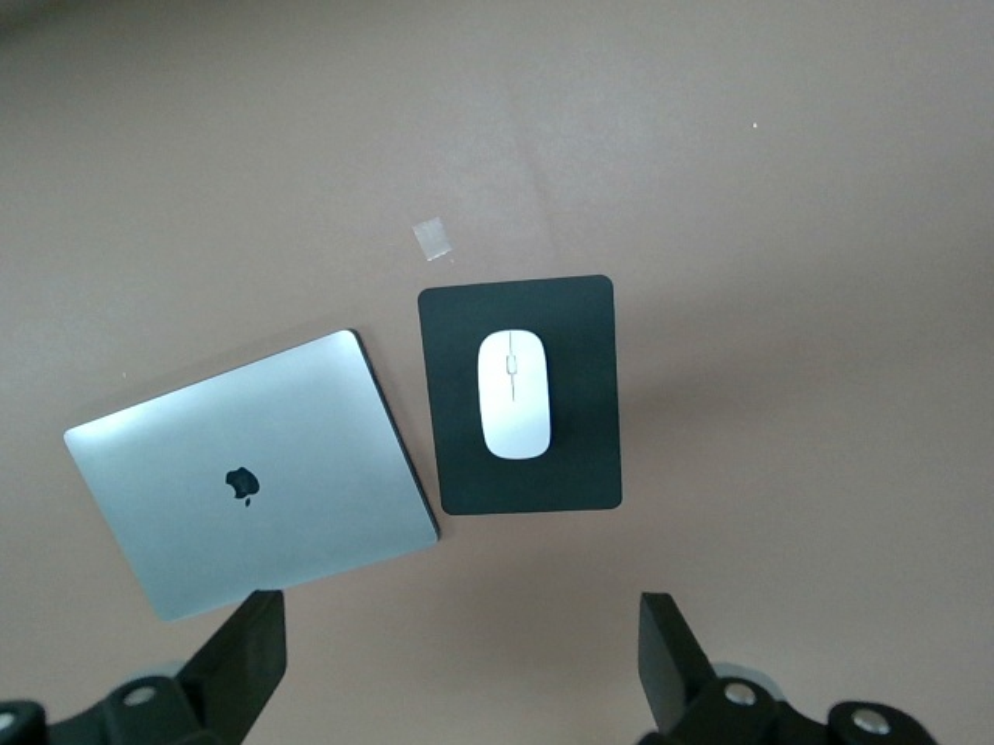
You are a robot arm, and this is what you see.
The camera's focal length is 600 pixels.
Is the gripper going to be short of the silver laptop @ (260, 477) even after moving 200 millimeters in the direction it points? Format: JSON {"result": true}
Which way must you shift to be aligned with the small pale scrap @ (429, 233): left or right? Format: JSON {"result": "left"}
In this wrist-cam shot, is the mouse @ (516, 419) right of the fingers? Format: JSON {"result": true}
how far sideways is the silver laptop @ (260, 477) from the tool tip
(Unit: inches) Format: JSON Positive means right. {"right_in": -8.3}
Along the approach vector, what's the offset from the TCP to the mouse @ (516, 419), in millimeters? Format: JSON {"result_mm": 348}
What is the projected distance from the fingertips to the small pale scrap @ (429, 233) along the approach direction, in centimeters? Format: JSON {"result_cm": 34.3}
